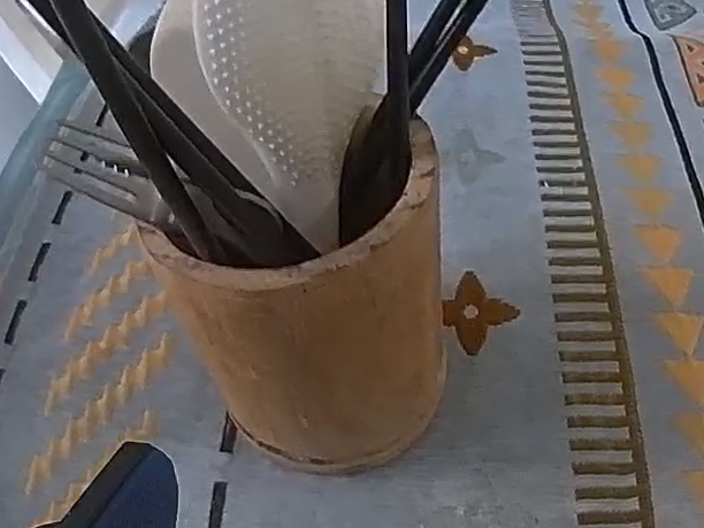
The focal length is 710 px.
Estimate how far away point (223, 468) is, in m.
0.273
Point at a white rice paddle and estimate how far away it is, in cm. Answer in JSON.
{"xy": [288, 52], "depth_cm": 19.4}
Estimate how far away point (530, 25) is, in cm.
48.8
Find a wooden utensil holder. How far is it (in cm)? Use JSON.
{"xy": [310, 336], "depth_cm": 20.5}
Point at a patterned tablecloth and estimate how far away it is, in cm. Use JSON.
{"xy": [696, 398], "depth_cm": 29.6}
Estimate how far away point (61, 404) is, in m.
0.287
